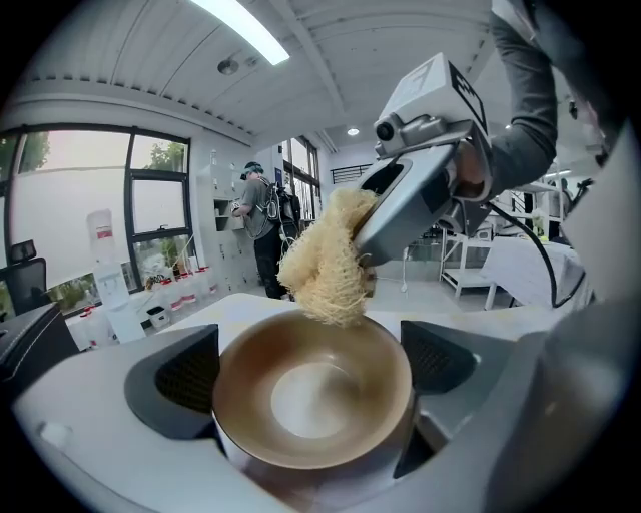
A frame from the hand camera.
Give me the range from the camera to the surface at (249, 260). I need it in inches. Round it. Roughly 89 inches.
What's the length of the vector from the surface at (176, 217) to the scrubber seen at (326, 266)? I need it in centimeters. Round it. Roughly 273 centimeters.
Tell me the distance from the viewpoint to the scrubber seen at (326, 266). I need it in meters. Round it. Roughly 0.10 meters.
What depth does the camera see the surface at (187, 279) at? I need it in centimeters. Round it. Roughly 154 centimeters.
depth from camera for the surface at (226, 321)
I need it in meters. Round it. Roughly 0.20 meters.
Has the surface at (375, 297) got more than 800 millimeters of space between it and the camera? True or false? True.
